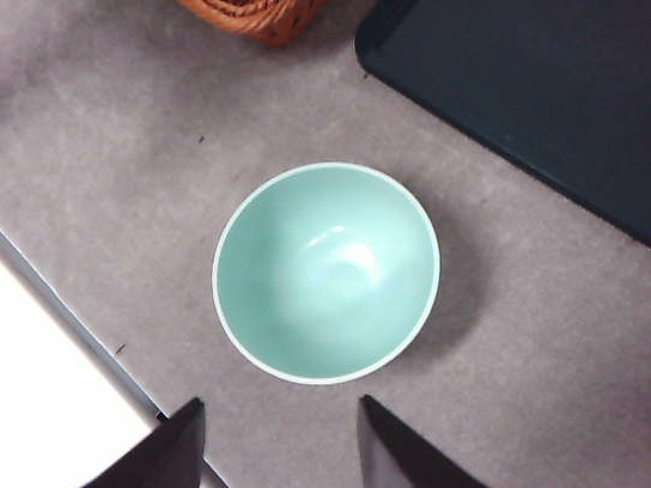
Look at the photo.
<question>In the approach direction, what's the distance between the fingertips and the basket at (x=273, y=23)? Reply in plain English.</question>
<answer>Counting only the direction the gripper points, the basket is ahead of the jaw tips by 26.5 cm.</answer>
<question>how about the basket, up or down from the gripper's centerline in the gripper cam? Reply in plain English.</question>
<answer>To point straight at the basket, the robot's hand shifts in its camera picture up.</answer>
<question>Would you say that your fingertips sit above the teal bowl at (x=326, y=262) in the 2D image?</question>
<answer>No.</answer>
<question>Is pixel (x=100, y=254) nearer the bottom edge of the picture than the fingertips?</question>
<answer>No.</answer>
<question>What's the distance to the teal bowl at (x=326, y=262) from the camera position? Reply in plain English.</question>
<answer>In camera coordinates, the teal bowl has a depth of 33.4 cm.</answer>
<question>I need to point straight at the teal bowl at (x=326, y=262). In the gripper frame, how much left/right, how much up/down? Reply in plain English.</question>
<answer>The sideways and vertical offset from the gripper's axis to the teal bowl at (x=326, y=262) is 2.9 cm right and 3.5 cm down.</answer>
